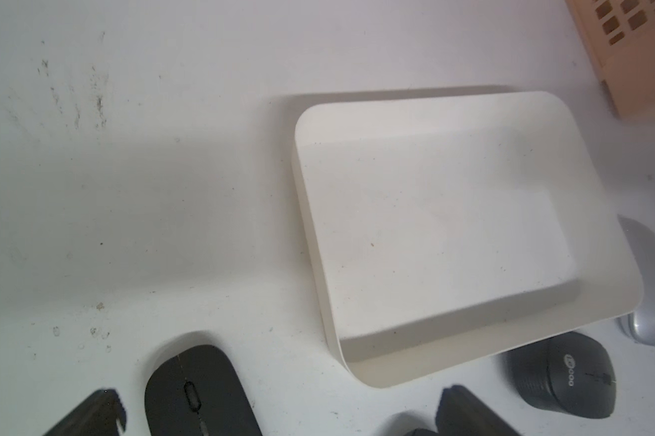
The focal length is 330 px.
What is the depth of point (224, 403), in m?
0.20
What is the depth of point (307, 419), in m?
0.23
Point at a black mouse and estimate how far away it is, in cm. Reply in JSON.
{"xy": [203, 425], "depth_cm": 19.5}
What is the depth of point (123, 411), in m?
0.21
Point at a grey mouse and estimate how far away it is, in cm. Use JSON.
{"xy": [654, 324], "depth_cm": 29.7}
